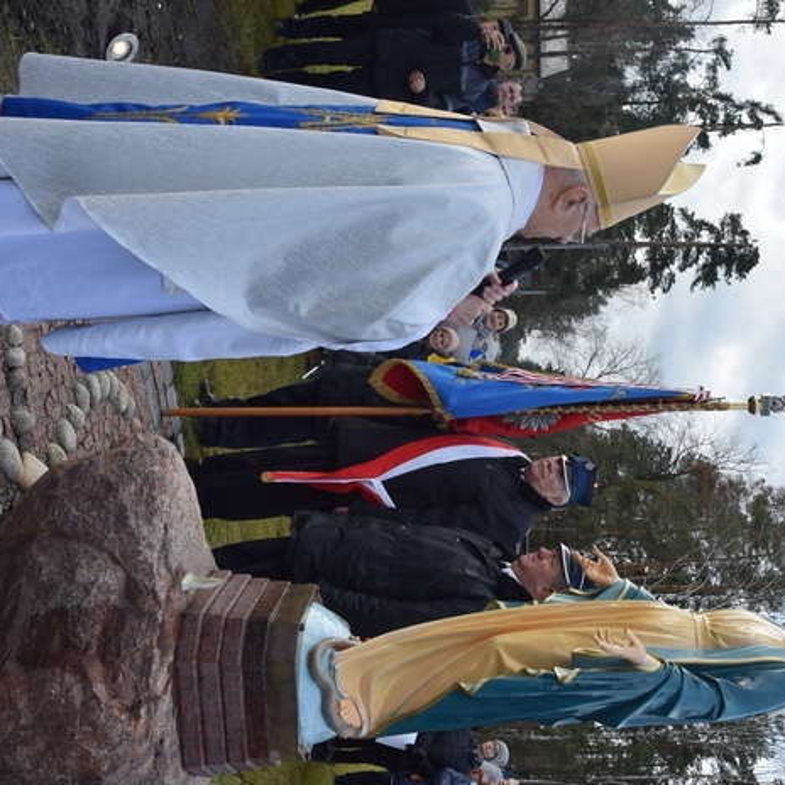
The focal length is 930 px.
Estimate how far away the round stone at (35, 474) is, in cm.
467.6
